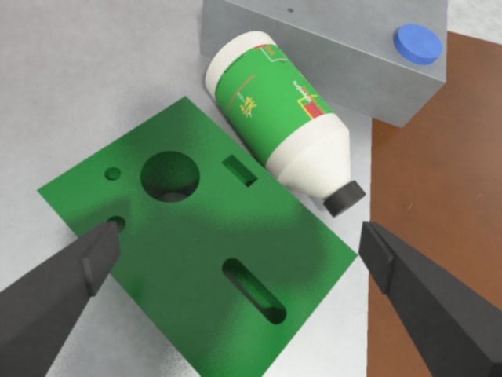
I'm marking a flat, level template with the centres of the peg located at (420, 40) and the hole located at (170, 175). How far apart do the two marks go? 24 centimetres.
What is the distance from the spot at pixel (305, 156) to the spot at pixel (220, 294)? 11 centimetres.
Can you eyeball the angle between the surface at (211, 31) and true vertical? 0 deg.
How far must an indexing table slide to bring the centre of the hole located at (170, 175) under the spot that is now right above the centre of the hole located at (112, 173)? 3 centimetres.
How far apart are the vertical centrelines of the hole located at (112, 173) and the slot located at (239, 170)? 8 centimetres.
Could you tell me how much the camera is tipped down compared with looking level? 62 deg.
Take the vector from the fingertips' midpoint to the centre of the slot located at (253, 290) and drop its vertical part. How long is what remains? 2 centimetres.
